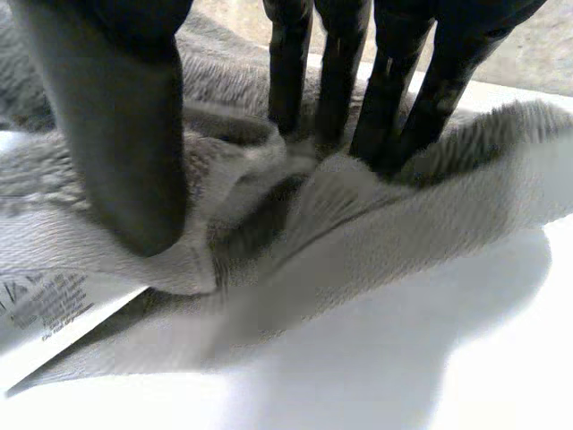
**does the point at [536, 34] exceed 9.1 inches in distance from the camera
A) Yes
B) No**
A

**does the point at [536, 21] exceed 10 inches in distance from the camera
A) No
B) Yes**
B

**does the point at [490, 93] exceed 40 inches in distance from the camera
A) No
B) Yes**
A

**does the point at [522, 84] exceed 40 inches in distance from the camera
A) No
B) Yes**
A

